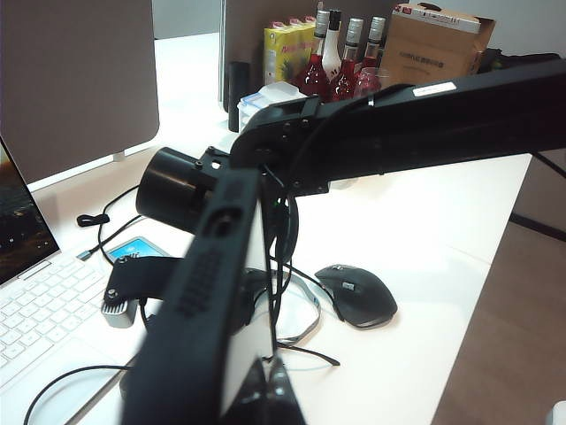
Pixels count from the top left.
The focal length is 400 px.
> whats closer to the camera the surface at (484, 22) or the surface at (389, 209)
The surface at (389, 209)
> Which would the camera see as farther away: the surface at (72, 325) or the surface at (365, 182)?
The surface at (365, 182)
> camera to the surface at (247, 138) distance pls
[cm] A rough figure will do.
Approximately 28cm
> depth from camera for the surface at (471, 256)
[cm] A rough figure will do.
Approximately 70cm
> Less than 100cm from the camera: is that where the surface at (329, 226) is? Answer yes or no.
Yes
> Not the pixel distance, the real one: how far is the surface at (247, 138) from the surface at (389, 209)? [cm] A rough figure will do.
Approximately 57cm
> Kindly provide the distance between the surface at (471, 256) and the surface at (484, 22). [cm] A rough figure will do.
Approximately 77cm
